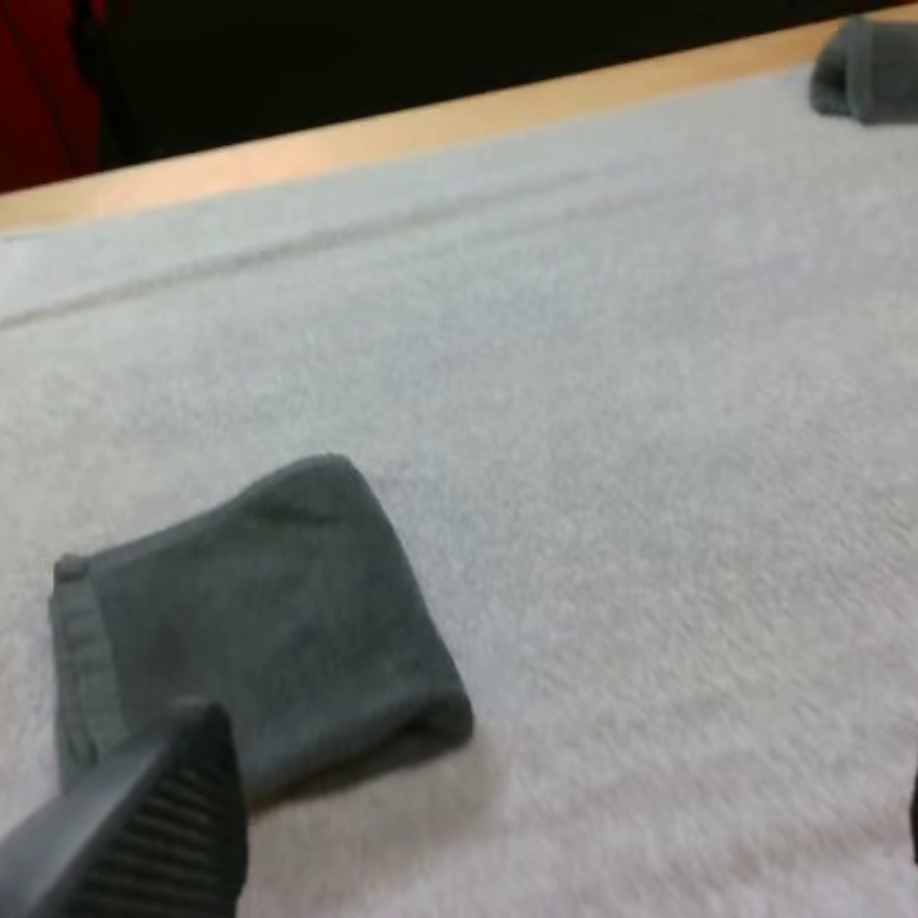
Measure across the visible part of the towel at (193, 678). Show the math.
True size ≈ 14.1 cm
Edge pixels: (60, 733), (418, 587)
Apparent size = √((418 − 60)² + (733 − 587)²) = 387 px
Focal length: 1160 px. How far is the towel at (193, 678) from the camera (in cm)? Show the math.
Depth = focal length × true size / apparent size = 1160 × 14.1 / 387 = 42.3 cm
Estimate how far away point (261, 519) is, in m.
0.497
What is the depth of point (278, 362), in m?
0.606
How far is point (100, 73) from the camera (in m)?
1.227
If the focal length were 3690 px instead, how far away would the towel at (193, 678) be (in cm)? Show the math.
Depth = focal length × true size / apparent size = 3690 × 14.1 / 387 = 134.4 cm
